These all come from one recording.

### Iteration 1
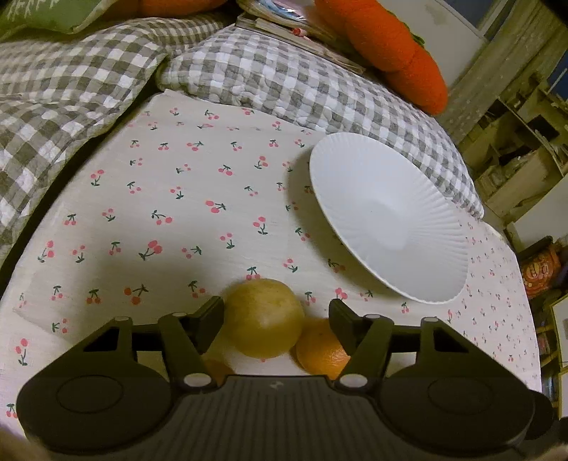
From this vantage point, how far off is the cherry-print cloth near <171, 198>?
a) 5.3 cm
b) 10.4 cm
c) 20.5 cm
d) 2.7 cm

c


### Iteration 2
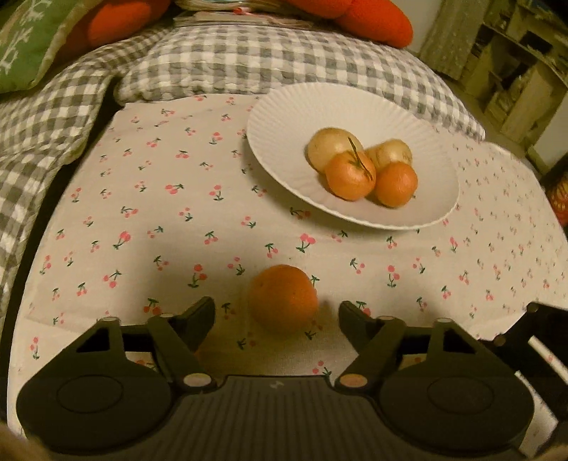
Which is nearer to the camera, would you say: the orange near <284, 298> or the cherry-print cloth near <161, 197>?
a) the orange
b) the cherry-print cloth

a

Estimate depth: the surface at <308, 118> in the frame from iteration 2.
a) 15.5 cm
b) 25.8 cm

b

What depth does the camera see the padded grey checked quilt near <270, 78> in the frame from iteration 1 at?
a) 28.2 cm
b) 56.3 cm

a

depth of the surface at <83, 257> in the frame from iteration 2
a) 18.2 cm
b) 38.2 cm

a

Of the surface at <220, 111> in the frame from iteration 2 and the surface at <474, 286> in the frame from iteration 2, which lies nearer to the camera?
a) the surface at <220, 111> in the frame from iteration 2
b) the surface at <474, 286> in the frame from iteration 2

b

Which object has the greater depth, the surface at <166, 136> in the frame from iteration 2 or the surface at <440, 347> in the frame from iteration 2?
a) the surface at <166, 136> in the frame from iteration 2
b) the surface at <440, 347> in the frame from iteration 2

a

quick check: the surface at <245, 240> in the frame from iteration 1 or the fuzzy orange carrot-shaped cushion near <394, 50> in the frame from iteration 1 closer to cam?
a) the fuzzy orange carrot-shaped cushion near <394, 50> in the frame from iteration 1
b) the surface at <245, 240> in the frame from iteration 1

b

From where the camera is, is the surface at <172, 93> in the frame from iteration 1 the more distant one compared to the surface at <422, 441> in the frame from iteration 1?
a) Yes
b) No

a

